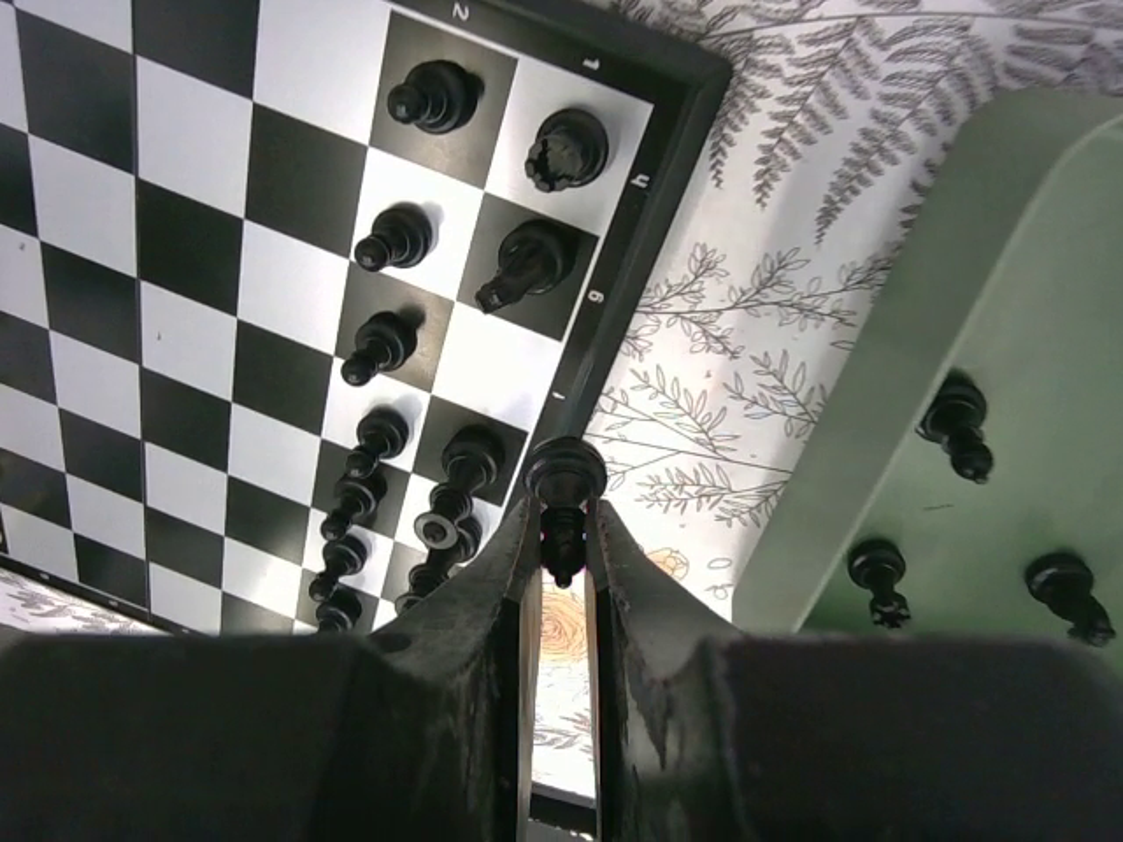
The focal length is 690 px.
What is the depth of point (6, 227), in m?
0.20
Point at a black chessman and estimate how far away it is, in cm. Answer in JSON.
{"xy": [474, 455], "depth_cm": 20.7}
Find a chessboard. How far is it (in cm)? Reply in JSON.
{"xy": [207, 158], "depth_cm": 18.2}
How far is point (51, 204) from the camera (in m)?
0.20
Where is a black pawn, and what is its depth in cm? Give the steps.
Location: (434, 100)
Endpoints: (421, 130), (445, 62)
Apparent size = √((445 - 421)² + (130 - 62)²) = 72 px
True size ≈ 1.6 cm
Depth = focal length · true size / apparent size = 690 · 1.6 / 72 = 15.3 cm
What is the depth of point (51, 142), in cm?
18.9
